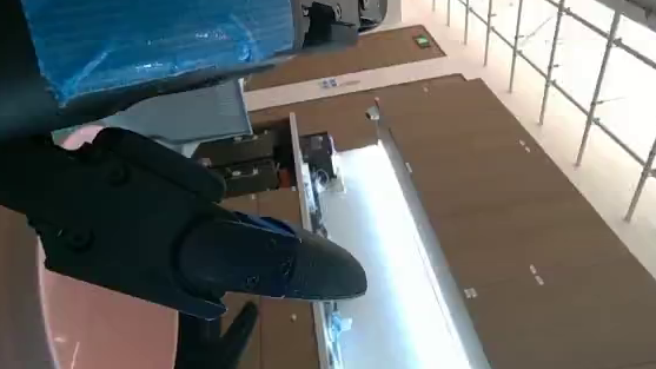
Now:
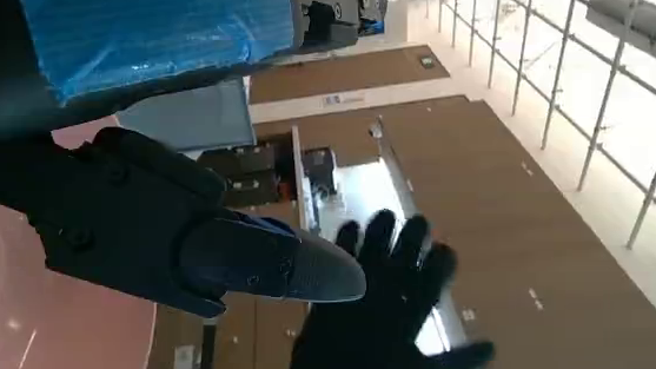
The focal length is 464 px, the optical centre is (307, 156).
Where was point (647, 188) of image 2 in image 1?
[644, 160]
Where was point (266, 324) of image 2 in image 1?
[271, 310]
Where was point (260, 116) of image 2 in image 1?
[258, 102]
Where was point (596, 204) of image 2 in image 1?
[594, 178]
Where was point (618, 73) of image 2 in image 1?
[614, 46]
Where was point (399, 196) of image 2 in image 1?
[399, 178]
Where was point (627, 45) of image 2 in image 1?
[622, 17]
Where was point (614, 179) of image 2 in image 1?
[612, 153]
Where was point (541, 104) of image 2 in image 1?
[537, 80]
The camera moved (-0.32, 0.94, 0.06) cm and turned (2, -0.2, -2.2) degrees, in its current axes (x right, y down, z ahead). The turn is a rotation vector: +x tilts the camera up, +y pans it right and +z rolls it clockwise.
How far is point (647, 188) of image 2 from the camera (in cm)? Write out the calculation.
In image 1: (644, 160)
Lens distortion: small
Corrected for the turn = (644, 160) rotated by (-2, 0.2, 2.2) degrees = (646, 189)
Disparity in x = 646 − 647 = -1 px, too small to triangulate
Estimated depth ≈ 287.8 cm
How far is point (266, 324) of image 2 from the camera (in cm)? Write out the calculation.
In image 1: (271, 310)
Lens distortion: small
Corrected for the turn = (271, 310) rotated by (-2, 0.2, 2.2) degrees = (266, 327)
Disparity in y = 327 − 324 = 3 px, too small to triangulate
Estimated depth ≈ 243.4 cm
